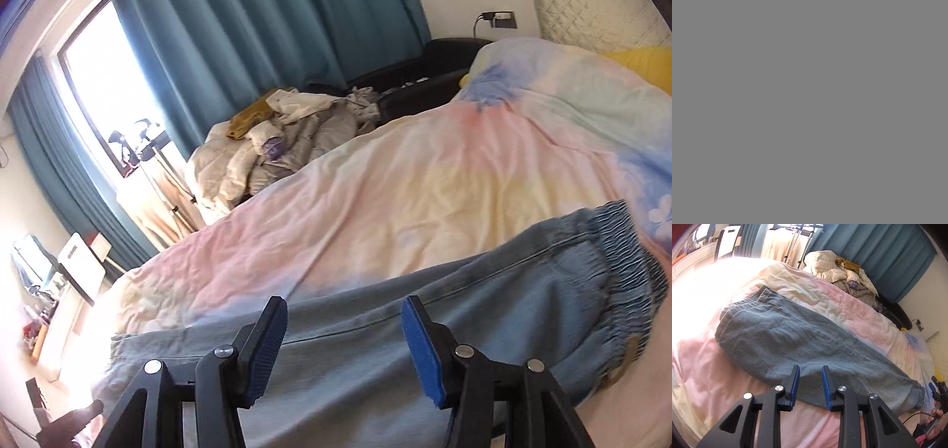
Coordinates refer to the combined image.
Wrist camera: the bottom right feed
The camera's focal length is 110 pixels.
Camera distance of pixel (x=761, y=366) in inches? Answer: ~6.1 inches
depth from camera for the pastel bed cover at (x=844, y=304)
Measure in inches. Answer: ~16.9 inches
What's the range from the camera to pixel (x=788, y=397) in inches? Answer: ~2.8 inches
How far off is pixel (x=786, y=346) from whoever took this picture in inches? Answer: ~7.8 inches
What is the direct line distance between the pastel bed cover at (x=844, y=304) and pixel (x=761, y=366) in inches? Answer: ~16.2 inches
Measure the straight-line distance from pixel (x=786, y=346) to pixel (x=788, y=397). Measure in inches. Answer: ~5.3 inches
